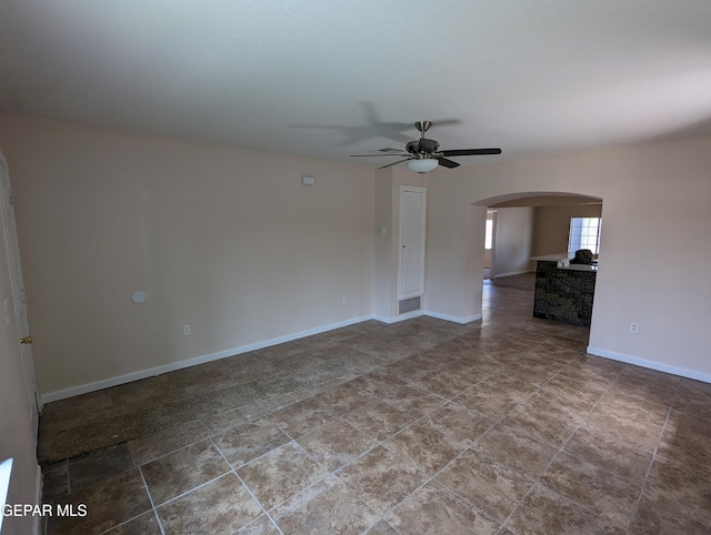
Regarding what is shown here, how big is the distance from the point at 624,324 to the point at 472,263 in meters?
2.10

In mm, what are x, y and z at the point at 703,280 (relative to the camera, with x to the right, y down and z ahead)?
(3508, 129, 3410)

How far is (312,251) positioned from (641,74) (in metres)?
3.71

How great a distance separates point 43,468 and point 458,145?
14.5ft

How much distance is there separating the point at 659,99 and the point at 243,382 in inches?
164

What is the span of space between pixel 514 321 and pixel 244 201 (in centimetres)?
457

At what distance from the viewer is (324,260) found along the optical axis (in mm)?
4930

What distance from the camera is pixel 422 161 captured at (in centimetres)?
296

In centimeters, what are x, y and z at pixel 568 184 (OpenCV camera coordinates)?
(262, -102, 418)

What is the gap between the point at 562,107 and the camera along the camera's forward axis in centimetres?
257

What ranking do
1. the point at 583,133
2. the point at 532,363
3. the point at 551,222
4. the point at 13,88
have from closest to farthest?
the point at 13,88
the point at 583,133
the point at 532,363
the point at 551,222

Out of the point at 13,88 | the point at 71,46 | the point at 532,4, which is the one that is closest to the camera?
the point at 532,4

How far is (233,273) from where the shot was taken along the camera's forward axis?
4.03 metres

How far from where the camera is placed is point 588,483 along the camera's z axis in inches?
81.7

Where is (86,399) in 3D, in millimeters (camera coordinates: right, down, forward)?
(-2451, 1198, 3080)

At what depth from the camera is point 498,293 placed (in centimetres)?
788

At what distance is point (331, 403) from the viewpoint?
3.02 metres

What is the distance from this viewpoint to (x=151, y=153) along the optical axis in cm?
338

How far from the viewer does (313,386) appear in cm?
334

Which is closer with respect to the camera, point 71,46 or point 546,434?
point 71,46

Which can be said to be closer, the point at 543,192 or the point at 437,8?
the point at 437,8

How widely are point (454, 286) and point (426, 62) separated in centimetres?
406
